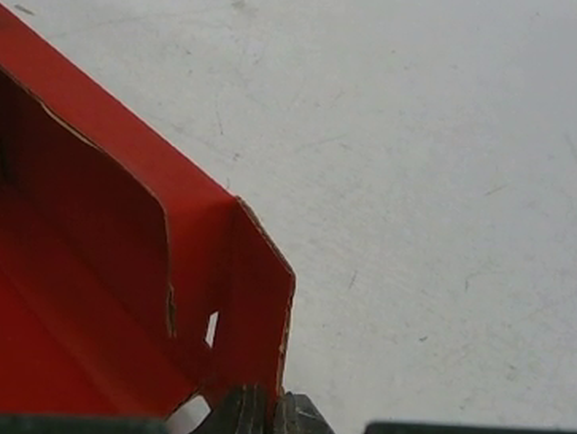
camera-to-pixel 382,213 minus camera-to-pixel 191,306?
~13.7 centimeters.

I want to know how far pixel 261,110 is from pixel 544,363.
~17.3 centimeters.

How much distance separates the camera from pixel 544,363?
~25.7 centimeters.

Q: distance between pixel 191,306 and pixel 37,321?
~8.4 centimeters.

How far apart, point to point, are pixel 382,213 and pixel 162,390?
~13.3 centimeters.

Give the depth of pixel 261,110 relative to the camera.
~31.7 centimeters.

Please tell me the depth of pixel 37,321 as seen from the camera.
~21.0 centimeters.

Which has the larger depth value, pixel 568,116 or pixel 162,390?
Pixel 568,116.

